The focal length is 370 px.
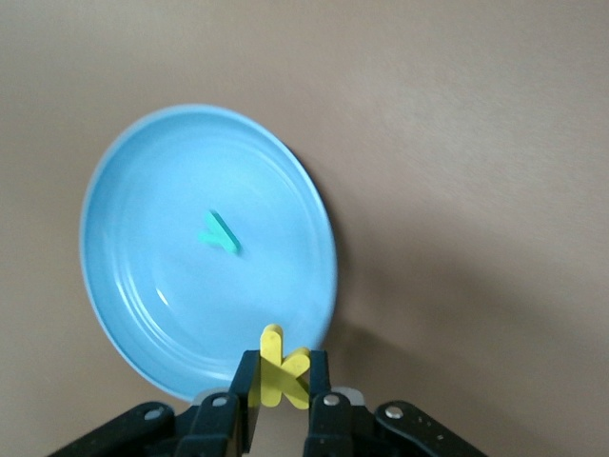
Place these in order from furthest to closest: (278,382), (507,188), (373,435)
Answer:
(507,188), (278,382), (373,435)

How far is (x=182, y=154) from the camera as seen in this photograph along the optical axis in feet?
0.835

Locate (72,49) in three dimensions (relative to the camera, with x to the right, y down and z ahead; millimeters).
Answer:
(-186, -146, 290)

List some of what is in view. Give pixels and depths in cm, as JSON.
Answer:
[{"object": "blue plate", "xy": [152, 286], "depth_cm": 27.8}]

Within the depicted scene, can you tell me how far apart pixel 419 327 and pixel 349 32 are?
0.183m

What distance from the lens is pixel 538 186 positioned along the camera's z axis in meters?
0.196

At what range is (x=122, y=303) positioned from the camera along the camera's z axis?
0.917 ft

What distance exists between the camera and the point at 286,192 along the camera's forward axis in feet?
0.761

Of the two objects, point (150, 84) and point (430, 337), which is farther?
point (150, 84)

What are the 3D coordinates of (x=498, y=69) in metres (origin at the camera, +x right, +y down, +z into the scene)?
(0.102, -0.088, 0.196)

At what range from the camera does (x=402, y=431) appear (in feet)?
0.327

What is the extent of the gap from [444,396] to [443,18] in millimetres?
219

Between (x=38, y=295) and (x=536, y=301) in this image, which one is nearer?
(x=536, y=301)

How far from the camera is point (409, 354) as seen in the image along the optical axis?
22.8 centimetres

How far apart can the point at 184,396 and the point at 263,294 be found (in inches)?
3.63

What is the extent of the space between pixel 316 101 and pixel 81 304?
0.860 ft

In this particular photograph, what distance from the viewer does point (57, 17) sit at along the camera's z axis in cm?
29.1

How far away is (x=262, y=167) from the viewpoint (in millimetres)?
236
